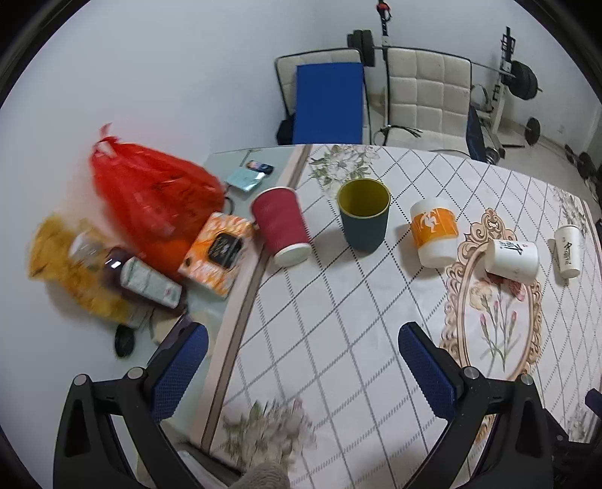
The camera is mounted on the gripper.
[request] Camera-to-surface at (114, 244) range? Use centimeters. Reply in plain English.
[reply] Roughly 32.5 cm from the viewpoint.
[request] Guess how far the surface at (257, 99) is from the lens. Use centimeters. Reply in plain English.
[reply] It's about 78.3 cm away.
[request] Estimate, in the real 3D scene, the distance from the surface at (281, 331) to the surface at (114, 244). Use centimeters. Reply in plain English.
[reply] 34.5 cm
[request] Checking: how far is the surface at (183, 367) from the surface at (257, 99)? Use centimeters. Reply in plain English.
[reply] I'd say 98.8 cm.
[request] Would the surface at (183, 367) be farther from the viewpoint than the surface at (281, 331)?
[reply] No.
